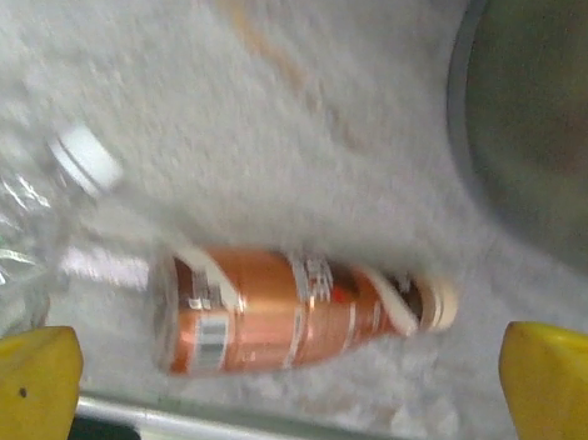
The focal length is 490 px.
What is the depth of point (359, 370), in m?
0.302
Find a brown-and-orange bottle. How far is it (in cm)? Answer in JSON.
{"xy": [234, 309], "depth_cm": 20.7}
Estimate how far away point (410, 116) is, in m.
0.279
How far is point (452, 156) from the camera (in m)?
0.291
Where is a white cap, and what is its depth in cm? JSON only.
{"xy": [79, 153], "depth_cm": 21.0}
